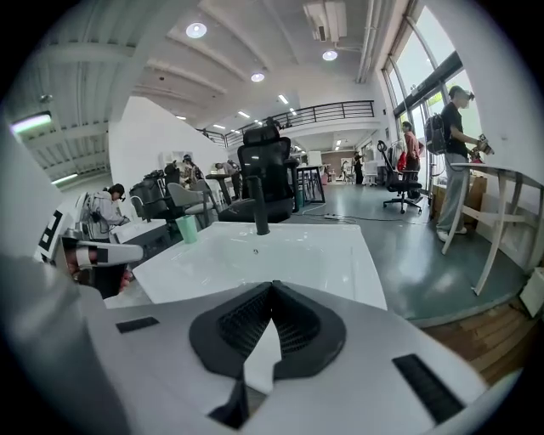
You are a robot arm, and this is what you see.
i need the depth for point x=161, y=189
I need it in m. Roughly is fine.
Around 1.77 m
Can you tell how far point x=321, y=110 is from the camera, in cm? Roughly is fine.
Around 403 cm
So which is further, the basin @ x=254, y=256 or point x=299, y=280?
The basin @ x=254, y=256
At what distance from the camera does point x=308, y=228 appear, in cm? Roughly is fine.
Around 40 cm
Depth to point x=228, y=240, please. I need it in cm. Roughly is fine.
Around 41 cm
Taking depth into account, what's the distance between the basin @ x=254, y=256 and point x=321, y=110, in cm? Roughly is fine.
Around 607 cm
